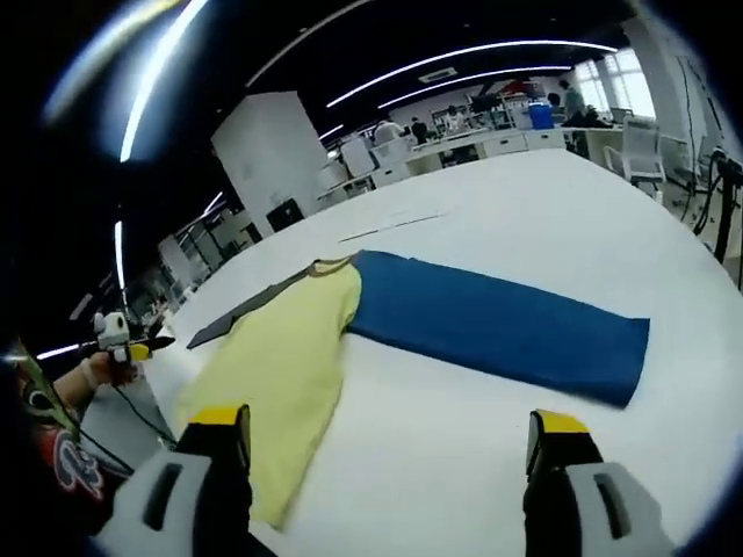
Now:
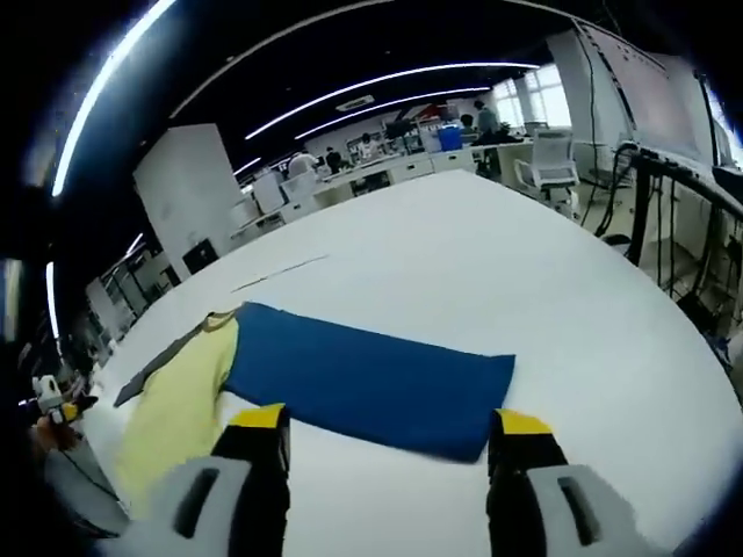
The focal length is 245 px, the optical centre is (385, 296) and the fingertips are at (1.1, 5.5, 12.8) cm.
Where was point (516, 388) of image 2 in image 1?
[648, 347]
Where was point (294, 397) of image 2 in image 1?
[435, 339]
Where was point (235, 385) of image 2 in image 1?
[363, 327]
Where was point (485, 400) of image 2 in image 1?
[629, 356]
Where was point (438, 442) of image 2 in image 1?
[587, 385]
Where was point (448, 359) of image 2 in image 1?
[588, 314]
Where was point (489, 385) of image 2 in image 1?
[629, 343]
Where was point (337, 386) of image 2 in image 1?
[485, 330]
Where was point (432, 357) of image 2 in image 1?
[575, 311]
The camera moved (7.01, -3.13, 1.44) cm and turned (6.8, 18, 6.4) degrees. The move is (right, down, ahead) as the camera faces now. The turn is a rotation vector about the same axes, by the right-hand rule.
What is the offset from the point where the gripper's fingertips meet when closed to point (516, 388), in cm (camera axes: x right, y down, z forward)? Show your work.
In image 1: (648, 347)
Lens distortion: too large to triangulate
Estimated depth ≈ 14.8 cm
Right of the camera ≈ 9.3 cm
Down from the camera ≈ 6.5 cm
From the fingertips = (right, down, depth) - fingertips = (9.3, 6.5, 14.8) - (1.1, 5.5, 12.8) = (8.2, 1.0, 2.0) cm
Would the fingertips close on that exact spot? no
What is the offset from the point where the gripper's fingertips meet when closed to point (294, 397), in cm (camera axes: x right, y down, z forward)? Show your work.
In image 1: (435, 339)
Lens distortion: too large to triangulate
Estimated depth ≈ 20.5 cm
Right of the camera ≈ -8.6 cm
Down from the camera ≈ 9.4 cm
From the fingertips = (right, down, depth) - fingertips = (-8.6, 9.4, 20.5) - (1.1, 5.5, 12.8) = (-9.7, 3.9, 7.7) cm
Would the fingertips close on that exact spot? no
